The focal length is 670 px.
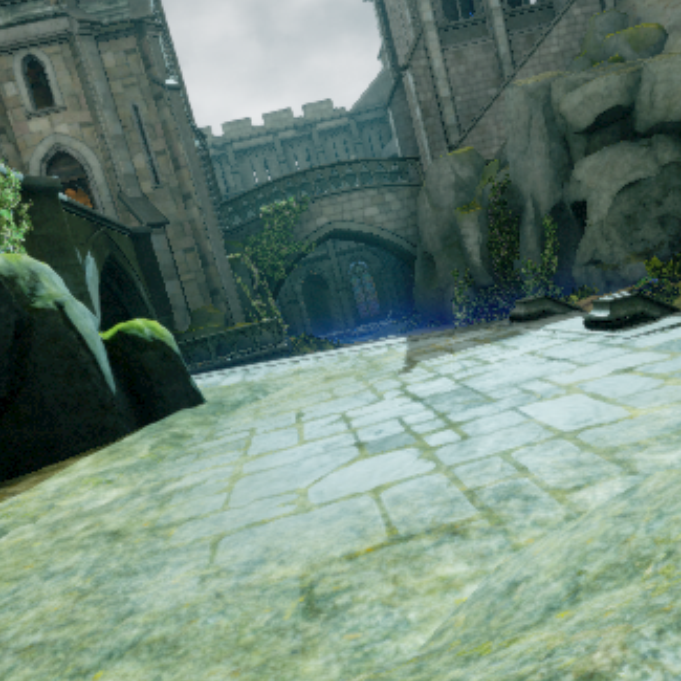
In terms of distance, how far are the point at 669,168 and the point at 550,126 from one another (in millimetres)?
4842

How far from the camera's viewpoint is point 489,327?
1179cm

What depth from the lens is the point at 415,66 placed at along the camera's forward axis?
32.7 metres

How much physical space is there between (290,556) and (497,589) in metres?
1.51

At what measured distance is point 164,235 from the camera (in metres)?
25.5

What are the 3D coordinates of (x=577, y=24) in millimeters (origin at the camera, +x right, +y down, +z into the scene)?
(10749, -14107, 30750)

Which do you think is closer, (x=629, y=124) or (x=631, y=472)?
(x=631, y=472)

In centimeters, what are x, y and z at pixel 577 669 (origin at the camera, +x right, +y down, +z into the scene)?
(46, 65, 124)

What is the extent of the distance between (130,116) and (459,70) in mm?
15774

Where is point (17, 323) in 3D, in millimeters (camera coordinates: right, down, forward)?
(-4150, -171, 9008)

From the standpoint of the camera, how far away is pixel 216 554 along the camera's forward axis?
3.90 meters

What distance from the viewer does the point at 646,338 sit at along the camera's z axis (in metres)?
6.99

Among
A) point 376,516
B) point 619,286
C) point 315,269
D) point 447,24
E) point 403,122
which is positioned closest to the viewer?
point 376,516

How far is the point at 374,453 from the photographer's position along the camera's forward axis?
5.21 m

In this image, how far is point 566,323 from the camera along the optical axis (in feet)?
31.1

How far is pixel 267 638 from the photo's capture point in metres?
2.70

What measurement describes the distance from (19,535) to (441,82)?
30.9m

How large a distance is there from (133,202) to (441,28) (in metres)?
17.5

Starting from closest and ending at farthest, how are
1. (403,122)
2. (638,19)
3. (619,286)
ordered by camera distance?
(619,286) < (638,19) < (403,122)

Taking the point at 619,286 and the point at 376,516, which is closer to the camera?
the point at 376,516

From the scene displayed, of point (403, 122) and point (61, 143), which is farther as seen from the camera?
point (403, 122)

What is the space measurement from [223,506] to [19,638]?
1.66 meters

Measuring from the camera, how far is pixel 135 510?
5.47m
